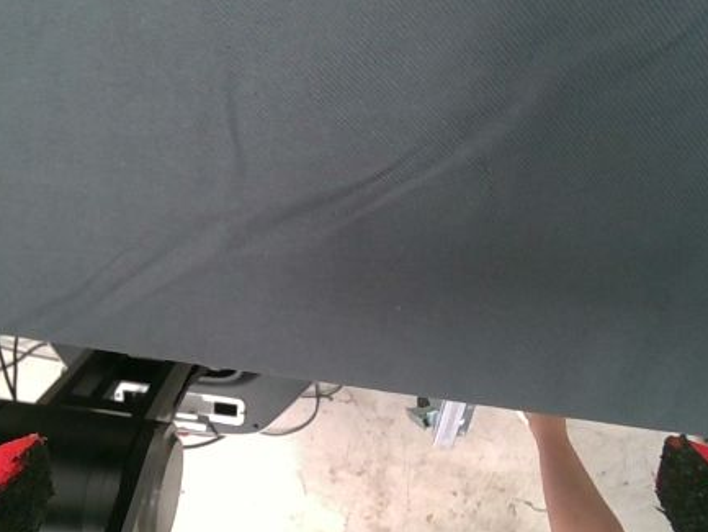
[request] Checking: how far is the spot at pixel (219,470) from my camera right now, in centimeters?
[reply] 159.8 centimeters
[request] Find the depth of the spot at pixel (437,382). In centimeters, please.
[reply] 23.5 centimeters
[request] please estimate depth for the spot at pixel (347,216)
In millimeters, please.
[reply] 201 millimeters
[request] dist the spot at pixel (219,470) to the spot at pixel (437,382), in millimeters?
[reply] 1499 millimeters
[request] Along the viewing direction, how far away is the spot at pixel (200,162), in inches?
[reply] 7.6 inches
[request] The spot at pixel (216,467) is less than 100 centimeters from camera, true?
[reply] no
